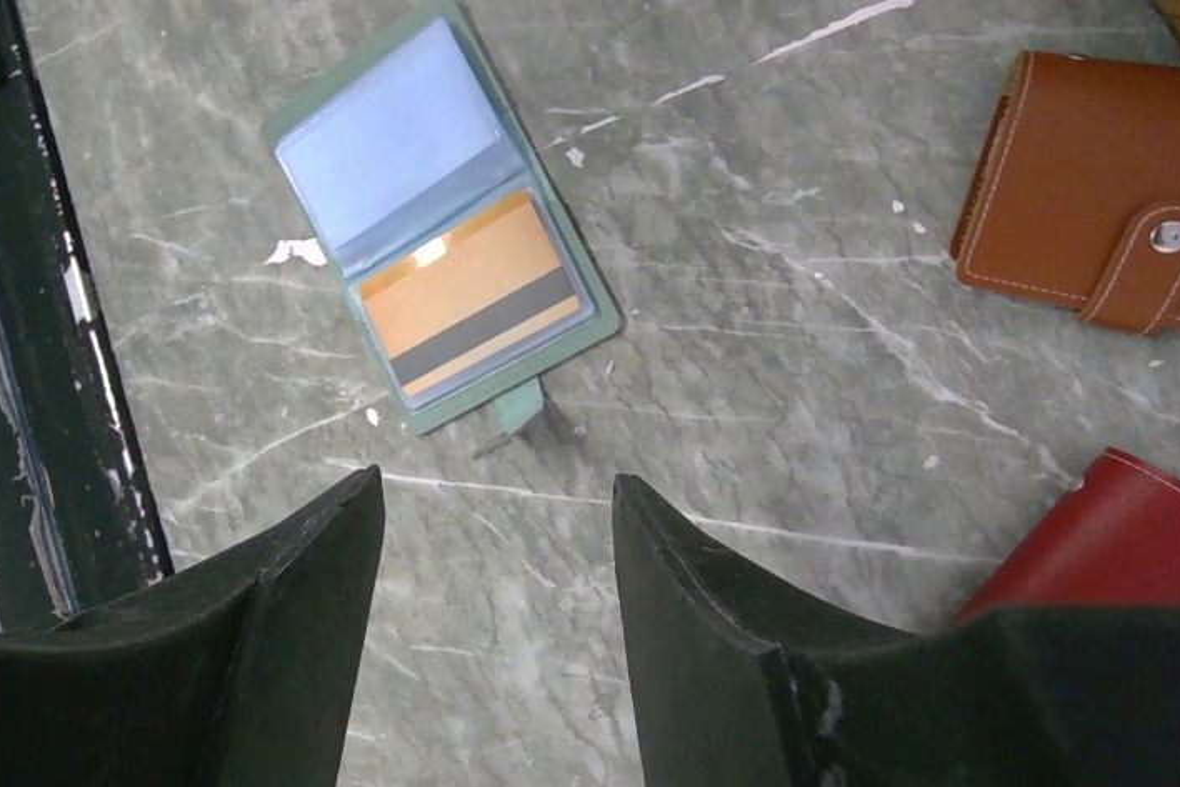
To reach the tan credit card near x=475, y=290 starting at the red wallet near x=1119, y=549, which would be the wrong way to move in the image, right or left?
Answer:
Right
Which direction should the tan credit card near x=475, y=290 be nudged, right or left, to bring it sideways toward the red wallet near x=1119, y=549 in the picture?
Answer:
Right
